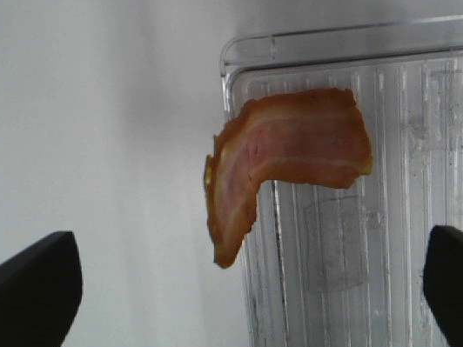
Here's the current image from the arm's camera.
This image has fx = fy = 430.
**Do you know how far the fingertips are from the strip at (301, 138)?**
99 mm.

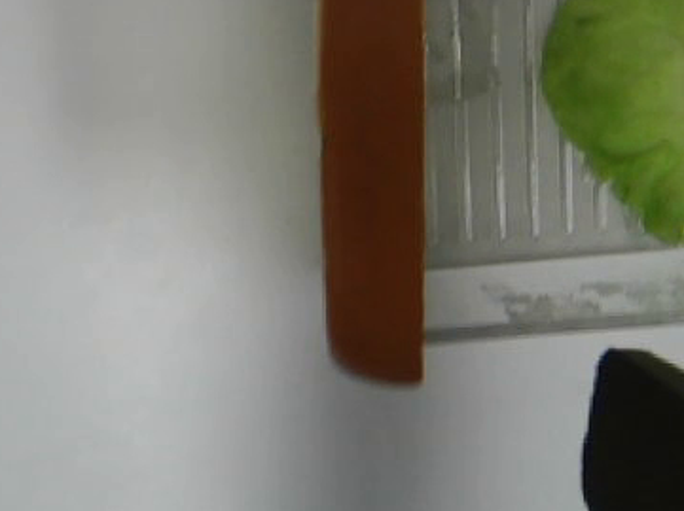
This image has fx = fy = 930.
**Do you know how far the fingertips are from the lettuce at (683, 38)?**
233 mm.

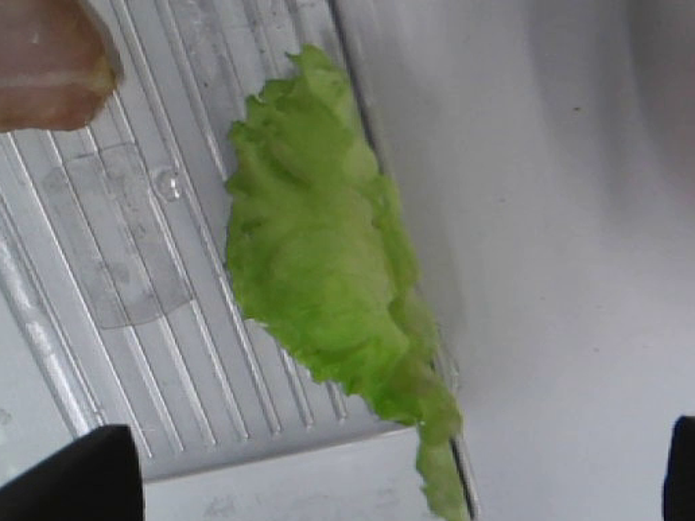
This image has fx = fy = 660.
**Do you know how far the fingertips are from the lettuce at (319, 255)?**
81 mm.

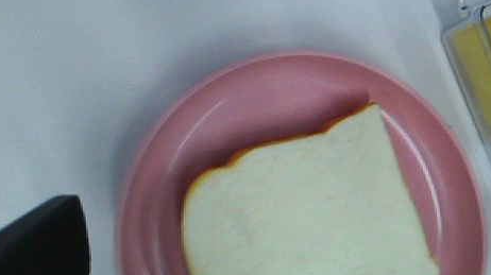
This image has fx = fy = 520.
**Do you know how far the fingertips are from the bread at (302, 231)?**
169 mm.

